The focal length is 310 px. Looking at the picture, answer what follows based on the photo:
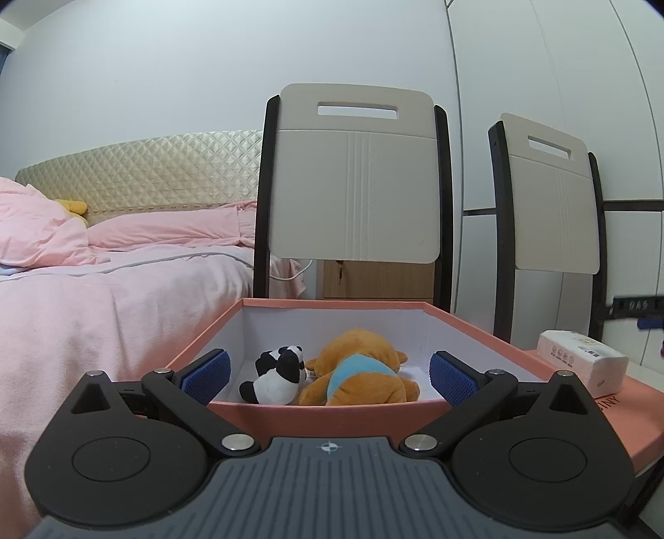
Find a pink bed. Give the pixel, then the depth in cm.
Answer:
[104,290], 23.3 cm

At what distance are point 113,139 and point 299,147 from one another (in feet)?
4.615

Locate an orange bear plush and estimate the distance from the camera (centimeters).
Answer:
(361, 375), 32.2 centimeters

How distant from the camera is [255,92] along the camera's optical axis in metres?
1.285

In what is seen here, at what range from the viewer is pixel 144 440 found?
54 millimetres

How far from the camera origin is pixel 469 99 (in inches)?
49.62

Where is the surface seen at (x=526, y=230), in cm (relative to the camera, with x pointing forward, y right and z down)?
(53.1, 39.7, -9.9)

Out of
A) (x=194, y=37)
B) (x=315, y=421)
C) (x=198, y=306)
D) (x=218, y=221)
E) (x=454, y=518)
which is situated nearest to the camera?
(x=454, y=518)

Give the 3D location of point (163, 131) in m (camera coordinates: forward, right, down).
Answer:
(1.264, -0.825, -0.740)

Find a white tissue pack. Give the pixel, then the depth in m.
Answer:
(581, 361), 0.288 m

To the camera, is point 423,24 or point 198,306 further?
point 423,24

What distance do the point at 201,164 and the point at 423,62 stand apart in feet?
4.105

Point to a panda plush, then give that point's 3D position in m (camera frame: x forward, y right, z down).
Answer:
(276, 375), at (0.355, -0.063, 0.114)

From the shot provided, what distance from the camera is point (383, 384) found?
312 mm

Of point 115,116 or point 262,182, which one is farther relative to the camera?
point 115,116

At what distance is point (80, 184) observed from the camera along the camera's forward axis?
116.2 centimetres

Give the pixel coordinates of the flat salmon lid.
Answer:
(631, 409)

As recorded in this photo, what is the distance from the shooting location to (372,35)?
1.277 m

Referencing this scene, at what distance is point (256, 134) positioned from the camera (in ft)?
4.107

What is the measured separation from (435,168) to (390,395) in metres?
0.415

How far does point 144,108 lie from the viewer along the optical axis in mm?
1242

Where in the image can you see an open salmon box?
[332, 305]

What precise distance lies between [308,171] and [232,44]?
4.469 ft
